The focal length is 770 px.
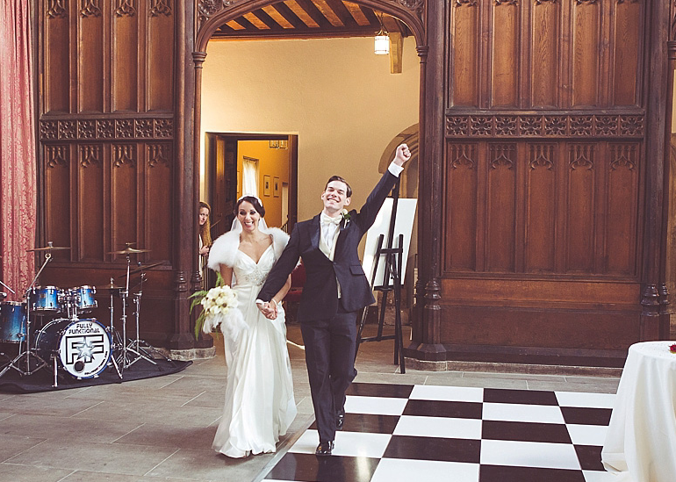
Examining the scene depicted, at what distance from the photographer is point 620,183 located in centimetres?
693

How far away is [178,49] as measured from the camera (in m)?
7.59

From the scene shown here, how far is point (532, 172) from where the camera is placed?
7072 mm

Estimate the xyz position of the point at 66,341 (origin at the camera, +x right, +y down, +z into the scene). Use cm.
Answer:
(-220, 81, 638)

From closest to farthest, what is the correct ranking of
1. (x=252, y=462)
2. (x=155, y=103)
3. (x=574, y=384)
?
(x=252, y=462) < (x=574, y=384) < (x=155, y=103)

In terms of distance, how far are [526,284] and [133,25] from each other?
181 inches

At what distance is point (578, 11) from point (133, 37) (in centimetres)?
430

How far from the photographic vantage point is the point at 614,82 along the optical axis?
22.7 feet

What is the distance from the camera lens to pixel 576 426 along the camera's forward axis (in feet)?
16.9

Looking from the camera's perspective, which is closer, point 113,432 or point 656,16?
point 113,432

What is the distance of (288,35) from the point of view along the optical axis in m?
10.2

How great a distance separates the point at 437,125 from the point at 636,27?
1988mm

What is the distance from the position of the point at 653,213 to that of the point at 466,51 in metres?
2.26

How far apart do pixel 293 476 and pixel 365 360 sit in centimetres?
344

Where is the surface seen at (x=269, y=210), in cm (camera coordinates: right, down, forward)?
(-113, -51, 1281)

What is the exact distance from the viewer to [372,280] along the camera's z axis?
262 inches

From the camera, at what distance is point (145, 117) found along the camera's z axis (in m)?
7.70

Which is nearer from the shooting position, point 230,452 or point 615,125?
point 230,452

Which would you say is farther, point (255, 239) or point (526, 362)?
point (526, 362)

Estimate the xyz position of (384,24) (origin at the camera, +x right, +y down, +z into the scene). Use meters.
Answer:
(0.58, -2.72, 9.66)

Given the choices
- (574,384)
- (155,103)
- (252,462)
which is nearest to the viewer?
(252,462)

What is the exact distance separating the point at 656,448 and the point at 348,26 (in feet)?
24.7

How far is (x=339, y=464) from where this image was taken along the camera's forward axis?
171 inches
